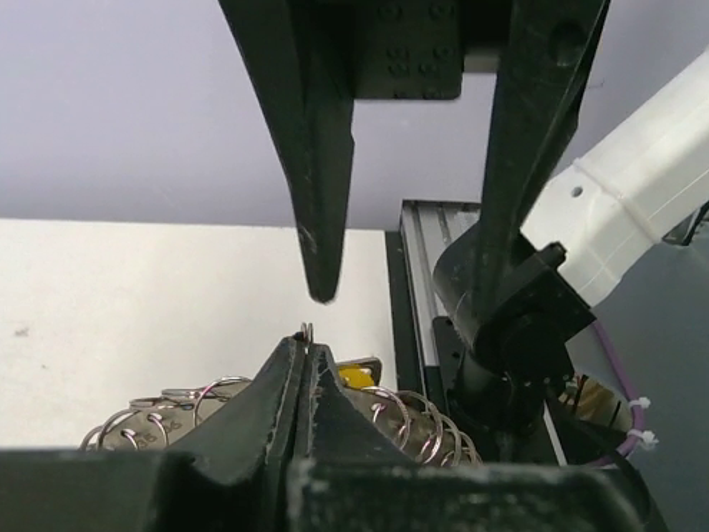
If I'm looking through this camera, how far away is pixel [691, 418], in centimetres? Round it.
43 cm

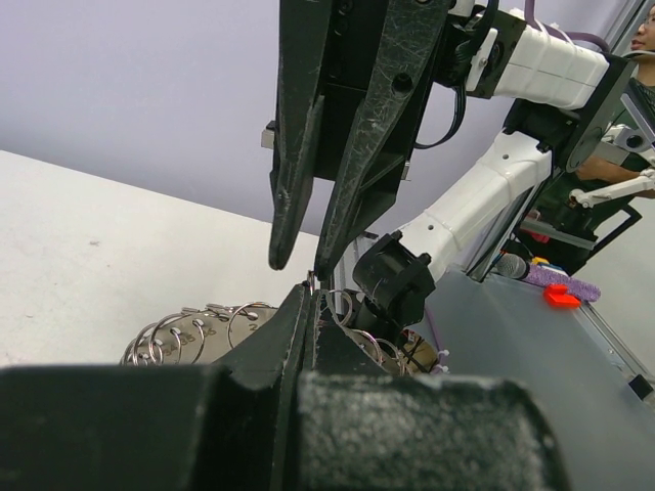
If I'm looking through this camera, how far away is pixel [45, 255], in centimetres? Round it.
49 cm

